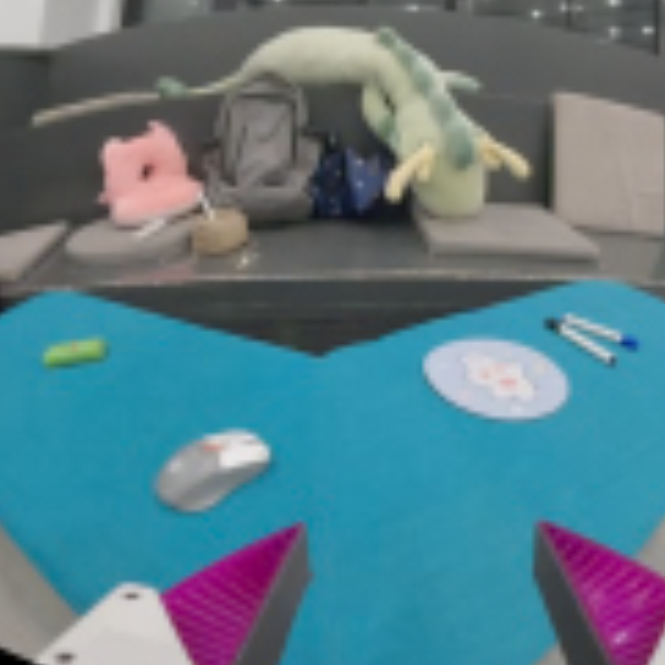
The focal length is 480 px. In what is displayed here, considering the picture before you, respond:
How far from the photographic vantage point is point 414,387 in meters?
0.607

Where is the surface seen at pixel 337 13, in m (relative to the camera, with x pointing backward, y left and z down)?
(-1.663, 0.042, -1.305)

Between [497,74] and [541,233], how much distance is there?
1006mm

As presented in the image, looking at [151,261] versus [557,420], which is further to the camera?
[151,261]

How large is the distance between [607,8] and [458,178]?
2479mm

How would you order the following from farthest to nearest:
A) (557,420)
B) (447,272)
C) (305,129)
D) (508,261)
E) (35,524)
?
(305,129)
(508,261)
(447,272)
(557,420)
(35,524)

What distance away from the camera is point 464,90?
4.448ft

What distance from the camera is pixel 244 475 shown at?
1.511 feet

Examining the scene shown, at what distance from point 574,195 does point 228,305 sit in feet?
3.727

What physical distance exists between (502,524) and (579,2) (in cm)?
326.5

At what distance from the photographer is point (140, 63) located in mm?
1725

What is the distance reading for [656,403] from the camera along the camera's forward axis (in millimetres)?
548

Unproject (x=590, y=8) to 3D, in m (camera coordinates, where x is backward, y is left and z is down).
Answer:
(-2.247, -1.537, -2.161)

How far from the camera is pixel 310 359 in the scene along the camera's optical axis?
0.686m

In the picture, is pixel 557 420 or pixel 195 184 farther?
pixel 195 184

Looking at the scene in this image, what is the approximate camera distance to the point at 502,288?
39.35 inches

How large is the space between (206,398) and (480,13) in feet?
9.320

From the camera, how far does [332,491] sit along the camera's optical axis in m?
0.449

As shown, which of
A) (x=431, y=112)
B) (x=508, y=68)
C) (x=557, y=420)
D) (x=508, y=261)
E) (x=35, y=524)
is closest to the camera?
(x=35, y=524)

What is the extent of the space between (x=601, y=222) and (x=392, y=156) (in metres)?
0.733

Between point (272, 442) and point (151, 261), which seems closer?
point (272, 442)

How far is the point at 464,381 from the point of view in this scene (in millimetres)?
608

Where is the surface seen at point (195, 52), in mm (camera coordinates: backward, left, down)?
(-1721, 636, -1169)
